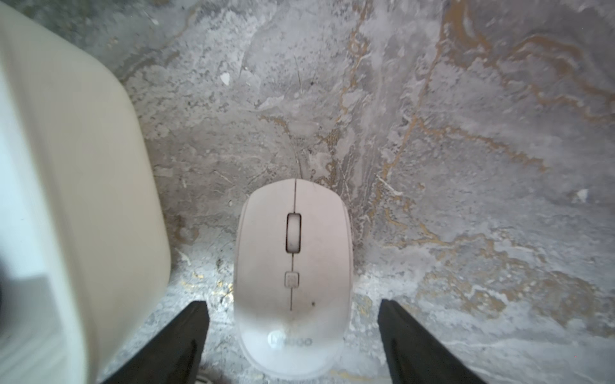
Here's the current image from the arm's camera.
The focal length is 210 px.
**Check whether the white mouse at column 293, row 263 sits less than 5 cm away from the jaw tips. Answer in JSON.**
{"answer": true}

